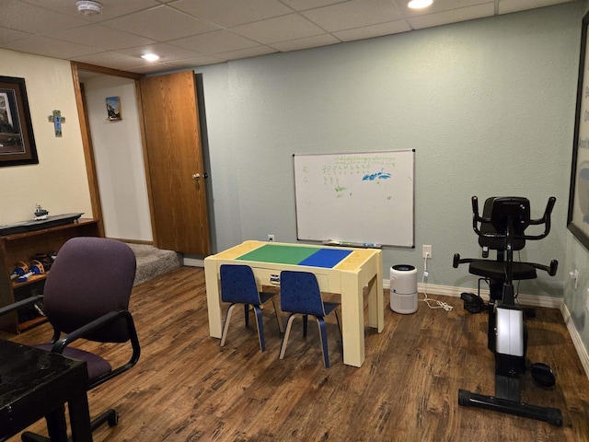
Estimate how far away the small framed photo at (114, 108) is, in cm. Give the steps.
Opposite edges: (112, 96), (114, 121)
Actual size ≈ 31.3 cm
Apparent size = √((114 - 112)² + (121 - 96)²) = 25 px
Focal length ≈ 400 px
Depth = focal length · actual size / apparent size = 400 · 31.3 / 25 = 500.8 cm
